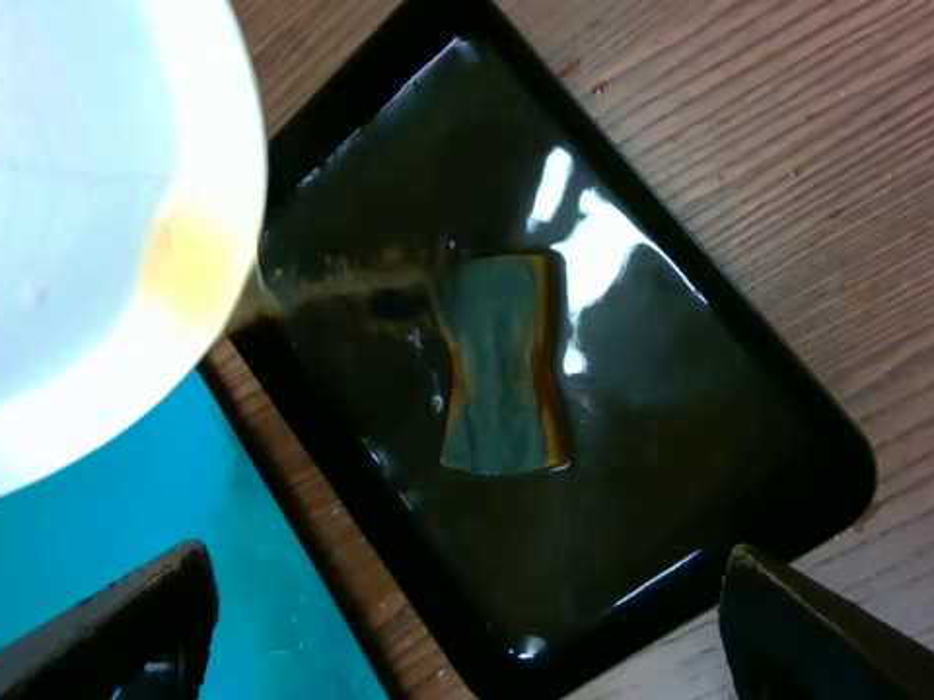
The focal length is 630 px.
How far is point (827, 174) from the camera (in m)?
0.26
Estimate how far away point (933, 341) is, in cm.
24.6
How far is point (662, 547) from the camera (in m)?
0.28
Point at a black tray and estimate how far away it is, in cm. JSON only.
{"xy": [666, 489], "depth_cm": 27.5}
